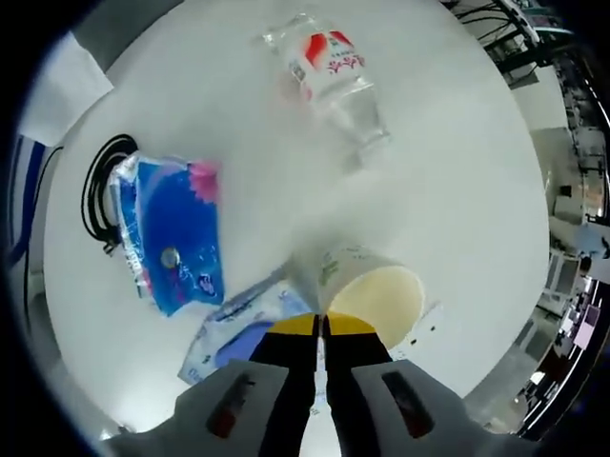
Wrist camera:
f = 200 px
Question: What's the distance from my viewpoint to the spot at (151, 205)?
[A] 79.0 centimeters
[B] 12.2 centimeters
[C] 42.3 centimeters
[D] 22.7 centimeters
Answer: [B] 12.2 centimeters

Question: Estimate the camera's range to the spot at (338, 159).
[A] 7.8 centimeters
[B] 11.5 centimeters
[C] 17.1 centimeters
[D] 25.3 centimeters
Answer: [C] 17.1 centimeters

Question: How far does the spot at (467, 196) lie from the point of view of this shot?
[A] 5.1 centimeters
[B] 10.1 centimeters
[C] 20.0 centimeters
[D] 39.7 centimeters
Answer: [C] 20.0 centimeters

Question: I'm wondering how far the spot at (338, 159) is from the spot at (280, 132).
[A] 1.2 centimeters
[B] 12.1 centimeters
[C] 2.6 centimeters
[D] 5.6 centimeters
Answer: [D] 5.6 centimeters

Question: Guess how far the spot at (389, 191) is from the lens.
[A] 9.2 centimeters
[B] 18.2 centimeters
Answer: [B] 18.2 centimeters

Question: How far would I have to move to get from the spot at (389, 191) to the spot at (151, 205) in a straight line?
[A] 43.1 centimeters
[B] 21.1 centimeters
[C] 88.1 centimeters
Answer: [B] 21.1 centimeters

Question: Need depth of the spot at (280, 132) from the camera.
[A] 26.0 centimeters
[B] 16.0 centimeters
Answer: [B] 16.0 centimeters

